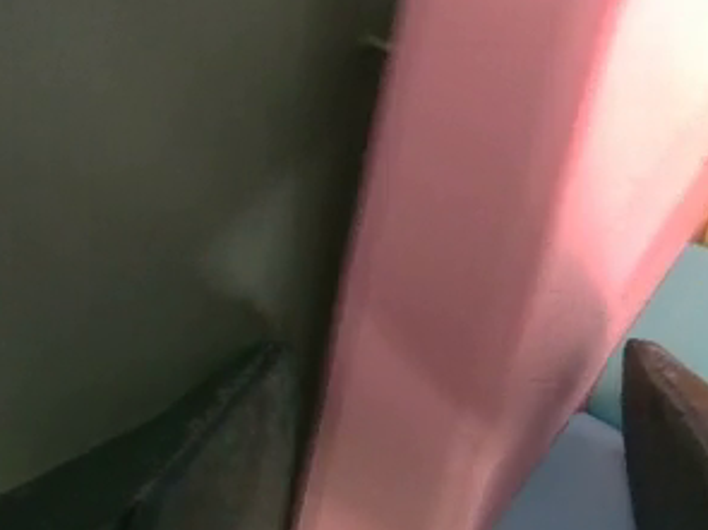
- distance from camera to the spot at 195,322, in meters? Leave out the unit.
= 0.14
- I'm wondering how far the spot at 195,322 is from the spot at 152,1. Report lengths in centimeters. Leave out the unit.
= 5
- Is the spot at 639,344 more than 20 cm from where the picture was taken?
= No.
